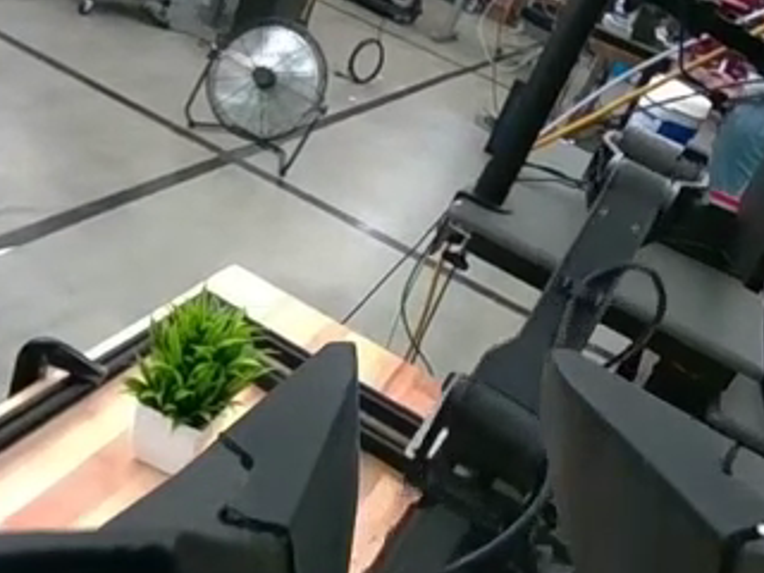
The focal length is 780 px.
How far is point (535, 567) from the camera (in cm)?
52.7
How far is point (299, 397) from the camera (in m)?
0.086
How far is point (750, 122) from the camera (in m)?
1.157
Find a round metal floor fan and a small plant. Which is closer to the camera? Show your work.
Round metal floor fan: pixel (266, 75), depth ≈ 332.5 cm
Small plant: pixel (201, 366), depth ≈ 63.7 cm
Depths: 63.7 < 332.5
Closer: small plant
